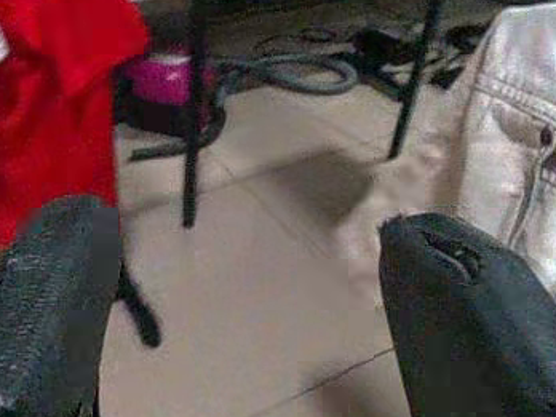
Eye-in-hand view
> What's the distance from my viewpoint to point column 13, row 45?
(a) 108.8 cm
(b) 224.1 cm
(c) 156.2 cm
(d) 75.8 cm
(d) 75.8 cm
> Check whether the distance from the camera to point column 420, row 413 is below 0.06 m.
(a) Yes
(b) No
(b) No
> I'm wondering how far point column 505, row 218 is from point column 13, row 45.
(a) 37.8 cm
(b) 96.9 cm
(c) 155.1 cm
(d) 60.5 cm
(d) 60.5 cm
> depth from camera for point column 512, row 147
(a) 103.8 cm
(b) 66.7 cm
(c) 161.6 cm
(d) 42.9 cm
(d) 42.9 cm
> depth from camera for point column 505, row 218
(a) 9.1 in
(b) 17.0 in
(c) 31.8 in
(b) 17.0 in
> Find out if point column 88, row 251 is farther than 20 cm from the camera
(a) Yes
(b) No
(b) No
